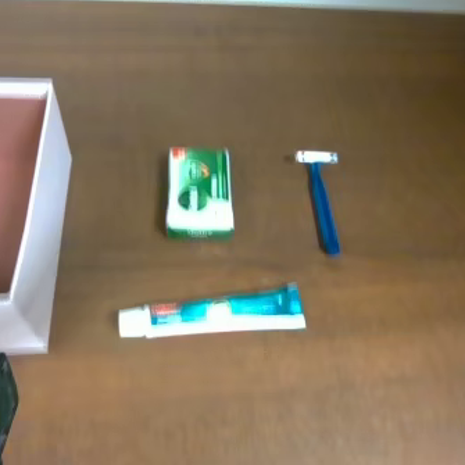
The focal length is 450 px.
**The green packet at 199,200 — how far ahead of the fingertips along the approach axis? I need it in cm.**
29.2

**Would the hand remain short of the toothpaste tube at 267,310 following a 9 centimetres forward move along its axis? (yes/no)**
yes

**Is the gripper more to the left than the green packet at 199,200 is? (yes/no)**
no

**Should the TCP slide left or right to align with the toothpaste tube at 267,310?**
right

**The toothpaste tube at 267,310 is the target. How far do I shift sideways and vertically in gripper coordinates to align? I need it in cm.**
right by 2.8 and down by 14.8

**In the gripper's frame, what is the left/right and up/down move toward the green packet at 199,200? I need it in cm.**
left by 3.0 and down by 8.2

